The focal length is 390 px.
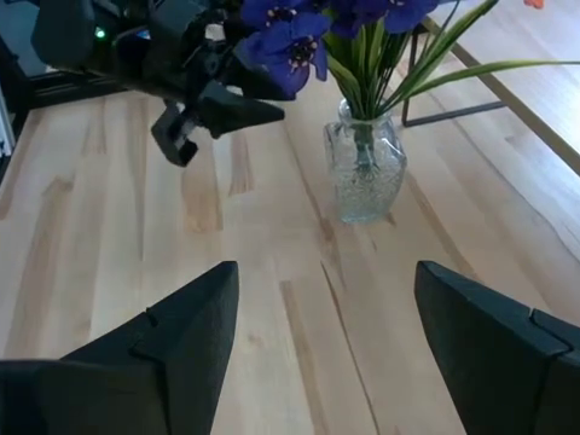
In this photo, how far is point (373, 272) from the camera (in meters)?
0.369

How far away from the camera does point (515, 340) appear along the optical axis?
0.211 feet

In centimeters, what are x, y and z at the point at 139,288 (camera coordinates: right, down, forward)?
(-14.6, 6.9, 38.3)

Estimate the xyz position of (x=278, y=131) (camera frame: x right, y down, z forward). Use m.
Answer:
(-0.015, -0.115, 0.522)

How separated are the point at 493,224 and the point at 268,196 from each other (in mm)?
239

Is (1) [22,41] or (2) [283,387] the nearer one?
(2) [283,387]

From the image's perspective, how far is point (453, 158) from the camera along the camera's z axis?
18.01 inches

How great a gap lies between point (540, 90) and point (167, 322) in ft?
1.071

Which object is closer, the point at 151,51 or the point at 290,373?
the point at 290,373

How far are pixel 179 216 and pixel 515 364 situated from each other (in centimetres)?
40.7

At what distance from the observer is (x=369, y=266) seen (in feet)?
1.227

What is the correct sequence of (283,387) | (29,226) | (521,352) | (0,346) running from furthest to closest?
(29,226) → (0,346) → (283,387) → (521,352)

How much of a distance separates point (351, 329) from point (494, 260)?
15.4cm

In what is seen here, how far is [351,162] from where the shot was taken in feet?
1.134

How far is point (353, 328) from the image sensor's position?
13.20 inches

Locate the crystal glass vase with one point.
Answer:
[364, 167]

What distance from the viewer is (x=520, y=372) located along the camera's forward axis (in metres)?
0.063

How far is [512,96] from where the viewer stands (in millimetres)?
292
